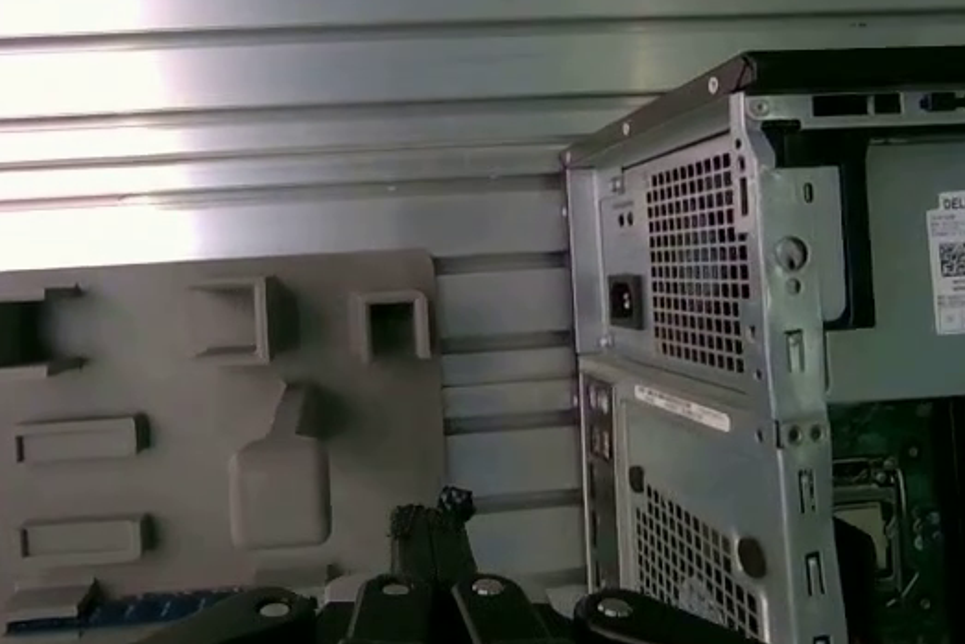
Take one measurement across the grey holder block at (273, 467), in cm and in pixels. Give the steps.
Actual size ≈ 2.8 cm
Edges: (228, 469), (326, 465)
Apparent size = √((326 − 228)² + (469 − 465)²) = 98 px
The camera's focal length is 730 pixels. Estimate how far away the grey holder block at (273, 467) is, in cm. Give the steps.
Depth = focal length × actual size ÷ apparent size = 730 × 2.8 ÷ 98 = 20.9 cm
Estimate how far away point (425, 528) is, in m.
0.158
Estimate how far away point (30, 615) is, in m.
0.315
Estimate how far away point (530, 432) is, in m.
0.364
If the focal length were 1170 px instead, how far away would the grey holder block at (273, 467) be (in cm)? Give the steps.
Depth = focal length × actual size ÷ apparent size = 1170 × 2.8 ÷ 98 = 33.4 cm
